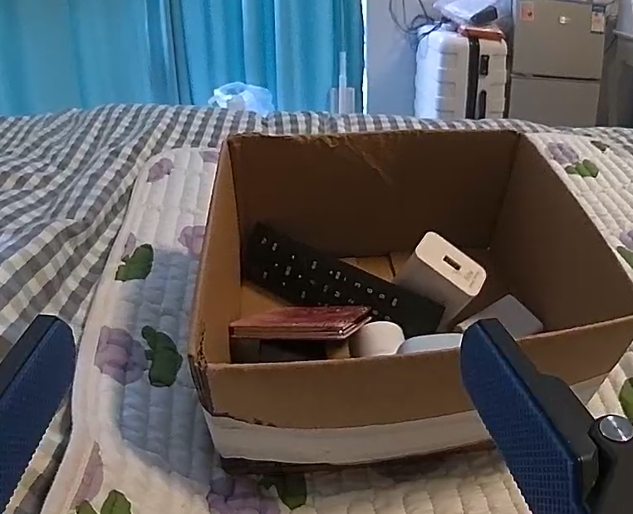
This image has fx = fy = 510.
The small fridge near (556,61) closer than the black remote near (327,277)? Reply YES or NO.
NO

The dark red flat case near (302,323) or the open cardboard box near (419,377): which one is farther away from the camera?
the dark red flat case

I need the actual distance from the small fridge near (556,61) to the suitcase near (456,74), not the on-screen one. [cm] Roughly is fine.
approximately 40 centimetres

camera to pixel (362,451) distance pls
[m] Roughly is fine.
approximately 0.24 metres

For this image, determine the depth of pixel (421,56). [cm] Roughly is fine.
approximately 184 centimetres

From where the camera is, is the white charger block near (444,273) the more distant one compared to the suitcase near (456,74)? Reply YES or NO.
NO

